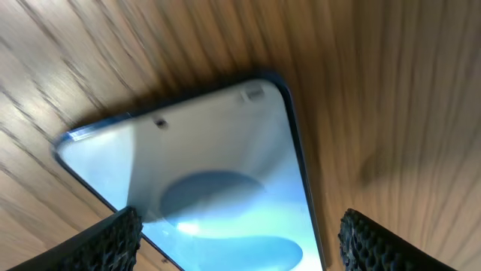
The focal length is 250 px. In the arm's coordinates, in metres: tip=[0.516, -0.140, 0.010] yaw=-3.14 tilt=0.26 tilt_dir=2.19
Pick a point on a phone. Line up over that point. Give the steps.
Phone: pixel (196, 160)
Where the gripper would land: (237, 204)
Gap right in the picture ≈ -0.014 m
Gap up in the picture ≈ 0.025 m
Picture right, in the arm's axes = (cos(yaw), sin(yaw)) = (cos(-3.14), sin(-3.14)) = (-1.000, -0.002)
Picture up, in the arm's axes = (-sin(yaw), cos(yaw)) = (0.002, -1.000)
Move = gap right * picture right + gap up * picture up = -0.014 * (-1.000, -0.002) + 0.025 * (0.002, -1.000) = (0.014, -0.025) m
New position = tip + move = (0.516, -0.140) + (0.014, -0.025) = (0.530, -0.165) m
Length of the move = sqrt(0.014^2 + (-0.025)^2) = 0.029 m
Lined up before moving (within 0.02 m)? 0.029 >= 0.02, so no
